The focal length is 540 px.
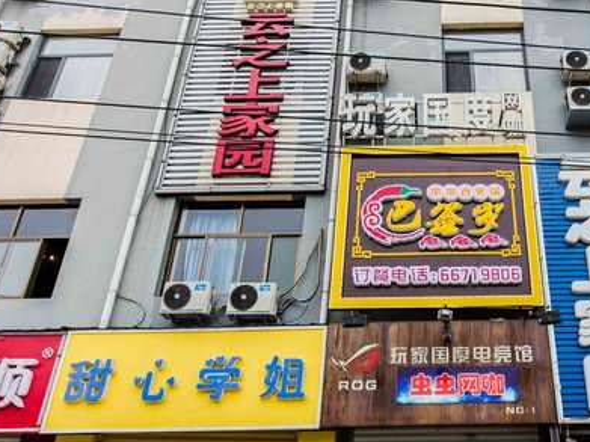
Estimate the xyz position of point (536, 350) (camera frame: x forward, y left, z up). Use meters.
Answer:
(7.88, -3.80, -2.05)

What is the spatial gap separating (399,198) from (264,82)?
13.6 ft

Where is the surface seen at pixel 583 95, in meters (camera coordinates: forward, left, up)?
(9.84, -5.63, 2.49)

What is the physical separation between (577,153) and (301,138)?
17.8ft

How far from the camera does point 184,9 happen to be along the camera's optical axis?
1347 centimetres

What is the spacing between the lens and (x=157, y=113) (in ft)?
39.6

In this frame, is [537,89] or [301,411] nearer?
[301,411]

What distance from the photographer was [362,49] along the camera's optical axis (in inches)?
480

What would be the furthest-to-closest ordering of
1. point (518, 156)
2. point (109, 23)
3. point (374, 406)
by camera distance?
1. point (109, 23)
2. point (518, 156)
3. point (374, 406)

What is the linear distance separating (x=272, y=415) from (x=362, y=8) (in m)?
9.19

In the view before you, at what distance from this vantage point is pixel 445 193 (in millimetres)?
9542

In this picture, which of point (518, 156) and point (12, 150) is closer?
point (518, 156)

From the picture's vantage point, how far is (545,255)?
343 inches

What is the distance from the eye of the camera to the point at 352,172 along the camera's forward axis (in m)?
10.1

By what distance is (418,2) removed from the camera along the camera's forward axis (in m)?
12.5

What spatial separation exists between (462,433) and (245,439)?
11.5 ft

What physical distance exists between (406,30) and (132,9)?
570 centimetres

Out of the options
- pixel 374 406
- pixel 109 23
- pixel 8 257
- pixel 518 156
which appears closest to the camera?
pixel 374 406

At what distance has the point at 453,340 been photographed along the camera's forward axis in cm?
820

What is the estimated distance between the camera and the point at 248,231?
35.5 feet

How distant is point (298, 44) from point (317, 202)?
13.0ft

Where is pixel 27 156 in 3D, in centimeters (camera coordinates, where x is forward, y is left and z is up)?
(1230, 508, 124)

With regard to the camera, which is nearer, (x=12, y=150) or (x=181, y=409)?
(x=181, y=409)
